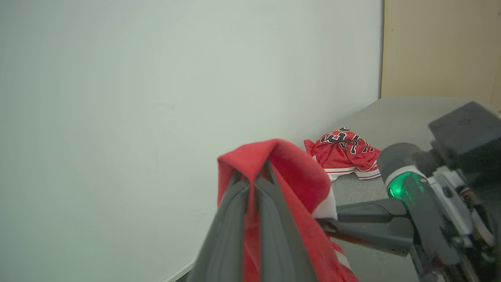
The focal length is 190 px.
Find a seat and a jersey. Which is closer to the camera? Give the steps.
Seat: at (403, 118), depth ≈ 78.7 cm
Jersey: at (345, 150), depth ≈ 48.9 cm
Depths: 48.9 < 78.7
Answer: jersey
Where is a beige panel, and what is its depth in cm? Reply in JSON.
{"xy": [438, 47], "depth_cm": 92.0}
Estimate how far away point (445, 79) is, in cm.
95.3
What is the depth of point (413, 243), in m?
0.14
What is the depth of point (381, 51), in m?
1.25
